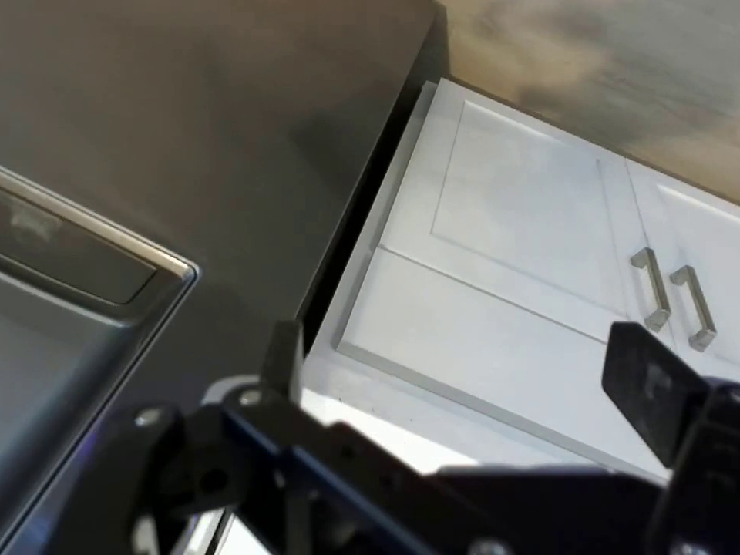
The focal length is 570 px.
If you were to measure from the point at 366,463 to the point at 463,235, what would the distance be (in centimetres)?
67.5

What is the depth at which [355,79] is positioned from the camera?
0.713 metres

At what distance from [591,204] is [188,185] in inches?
28.36

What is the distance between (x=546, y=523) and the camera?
8.6 cm

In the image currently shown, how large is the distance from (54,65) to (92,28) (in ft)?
0.318

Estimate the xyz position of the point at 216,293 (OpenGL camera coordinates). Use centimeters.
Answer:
(-10.0, -1.0, -36.4)

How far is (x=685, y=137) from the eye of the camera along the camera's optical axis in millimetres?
1145

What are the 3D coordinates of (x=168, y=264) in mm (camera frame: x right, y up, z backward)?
(-134, 9, -370)

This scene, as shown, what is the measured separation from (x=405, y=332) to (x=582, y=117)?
2.646 ft

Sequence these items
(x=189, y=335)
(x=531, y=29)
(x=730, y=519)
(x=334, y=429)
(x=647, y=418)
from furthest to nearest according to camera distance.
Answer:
(x=531, y=29) > (x=189, y=335) > (x=647, y=418) > (x=334, y=429) > (x=730, y=519)

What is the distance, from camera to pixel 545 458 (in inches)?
20.38

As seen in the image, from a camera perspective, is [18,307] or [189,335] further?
[18,307]

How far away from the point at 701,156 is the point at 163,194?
1120 mm

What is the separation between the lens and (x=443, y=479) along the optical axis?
94 mm

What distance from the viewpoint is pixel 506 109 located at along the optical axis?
1143 mm

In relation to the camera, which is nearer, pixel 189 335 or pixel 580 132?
pixel 189 335

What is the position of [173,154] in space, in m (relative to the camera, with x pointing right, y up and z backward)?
(-0.159, 0.099, -0.450)

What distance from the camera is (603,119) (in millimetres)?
1157

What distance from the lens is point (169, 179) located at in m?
0.426

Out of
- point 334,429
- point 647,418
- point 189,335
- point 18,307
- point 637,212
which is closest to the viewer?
point 334,429

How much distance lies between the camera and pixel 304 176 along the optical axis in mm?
507

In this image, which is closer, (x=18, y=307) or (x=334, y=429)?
(x=334, y=429)

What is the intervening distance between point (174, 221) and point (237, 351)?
0.384ft
